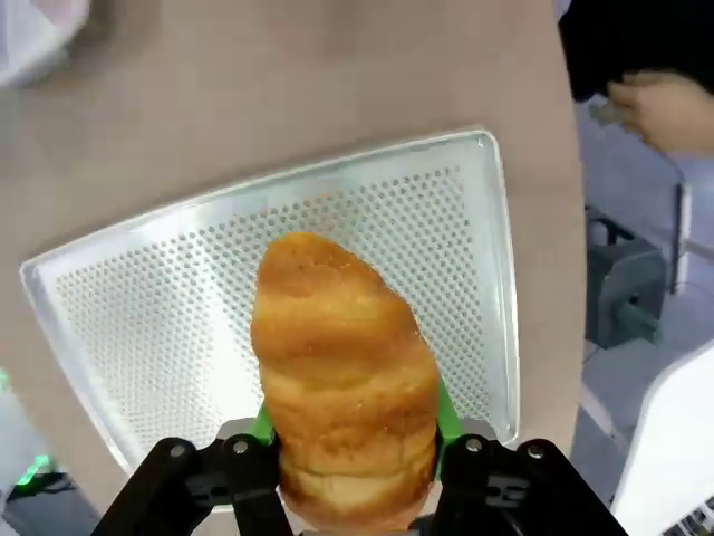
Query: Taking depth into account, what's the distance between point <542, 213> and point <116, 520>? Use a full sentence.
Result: The distance separating point <542, 213> and point <116, 520> is roughly 0.335 m.
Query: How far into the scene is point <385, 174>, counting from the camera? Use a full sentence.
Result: Point <385, 174> has a depth from the camera of 0.283 m.
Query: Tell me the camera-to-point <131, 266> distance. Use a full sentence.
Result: Relative to the camera, point <131, 266> sits at a depth of 0.284 m.
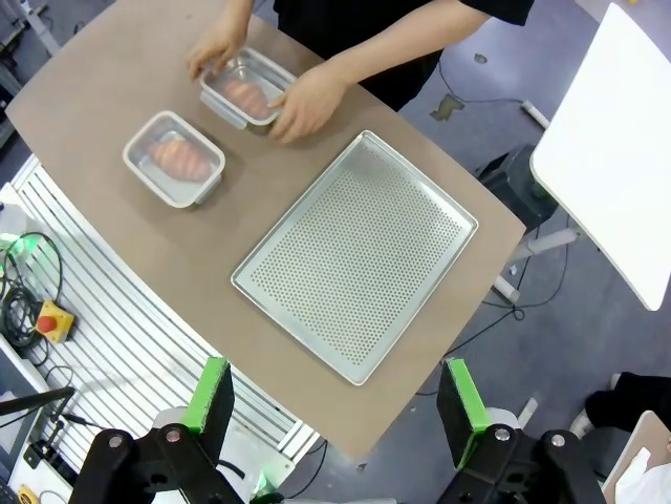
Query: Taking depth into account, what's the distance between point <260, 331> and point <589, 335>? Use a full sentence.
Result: The distance separating point <260, 331> and point <589, 335> is roughly 1.844 m.
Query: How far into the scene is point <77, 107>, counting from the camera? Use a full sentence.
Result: Point <77, 107> has a depth from the camera of 0.686 m.
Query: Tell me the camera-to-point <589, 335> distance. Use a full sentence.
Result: Relative to the camera, point <589, 335> sits at a depth of 1.701 m.
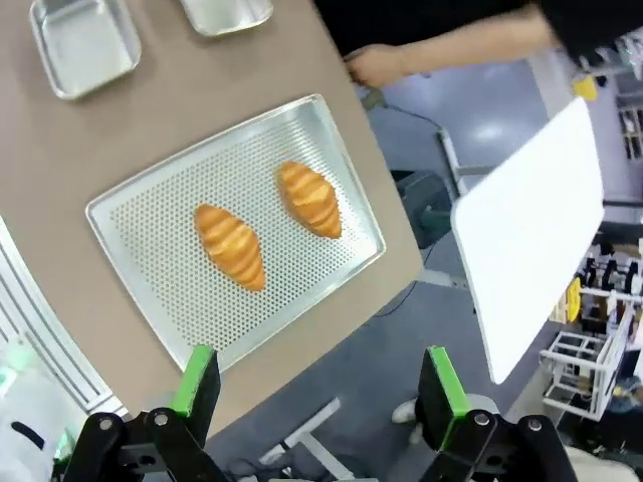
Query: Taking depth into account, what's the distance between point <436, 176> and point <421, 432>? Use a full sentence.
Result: The distance separating point <436, 176> and point <421, 432> is roughly 1.660 m.
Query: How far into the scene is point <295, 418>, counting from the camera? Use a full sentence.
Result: Point <295, 418> has a depth from the camera of 1.640 m.
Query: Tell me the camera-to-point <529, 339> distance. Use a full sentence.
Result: Relative to the camera, point <529, 339> sits at a depth of 1.028 m.
